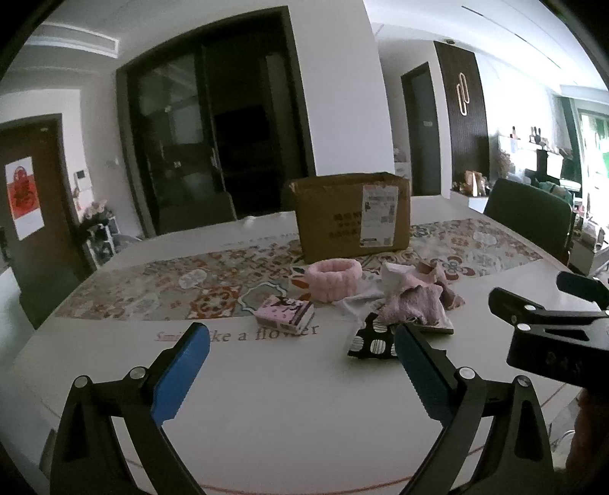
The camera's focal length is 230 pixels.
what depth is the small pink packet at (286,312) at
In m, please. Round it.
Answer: 0.31
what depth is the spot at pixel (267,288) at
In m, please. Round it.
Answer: 0.43
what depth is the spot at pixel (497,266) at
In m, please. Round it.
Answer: 0.35
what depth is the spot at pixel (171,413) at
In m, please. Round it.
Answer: 0.06
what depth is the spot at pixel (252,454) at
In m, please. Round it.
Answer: 0.16
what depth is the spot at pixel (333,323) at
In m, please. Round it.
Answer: 0.32
